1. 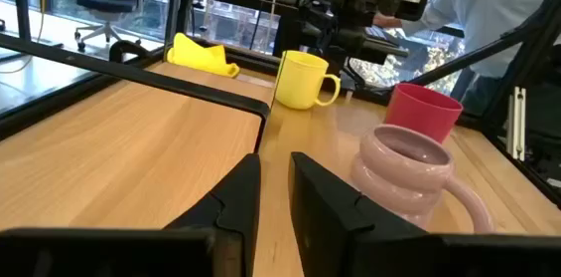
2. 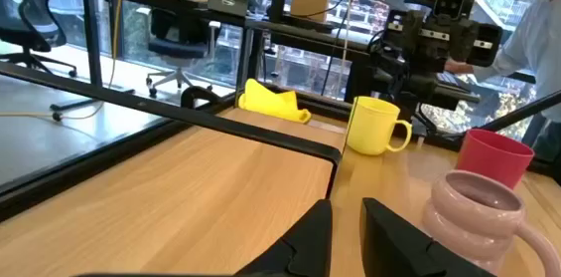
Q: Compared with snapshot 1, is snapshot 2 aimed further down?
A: no
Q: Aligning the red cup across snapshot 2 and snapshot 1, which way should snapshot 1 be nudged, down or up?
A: down
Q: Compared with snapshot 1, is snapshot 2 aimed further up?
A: yes
